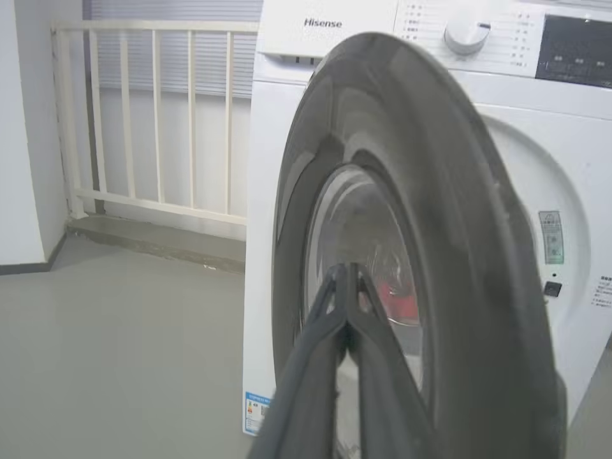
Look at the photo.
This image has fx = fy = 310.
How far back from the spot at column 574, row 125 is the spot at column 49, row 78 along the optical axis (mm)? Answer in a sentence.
The camera's distance to the spot at column 49, row 78 is greater than its distance to the spot at column 574, row 125 by 802 millimetres.
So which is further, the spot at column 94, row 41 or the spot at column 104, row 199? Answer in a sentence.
Out of the spot at column 94, row 41 and the spot at column 104, row 199, the one further from the camera is the spot at column 104, row 199.
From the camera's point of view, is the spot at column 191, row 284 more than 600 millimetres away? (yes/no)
yes
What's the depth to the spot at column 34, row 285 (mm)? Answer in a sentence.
The spot at column 34, row 285 appears at a camera distance of 1201 millimetres.
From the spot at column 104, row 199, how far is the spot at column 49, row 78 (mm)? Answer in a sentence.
The actual distance between the spot at column 104, row 199 and the spot at column 49, row 78 is close to 475 millimetres.
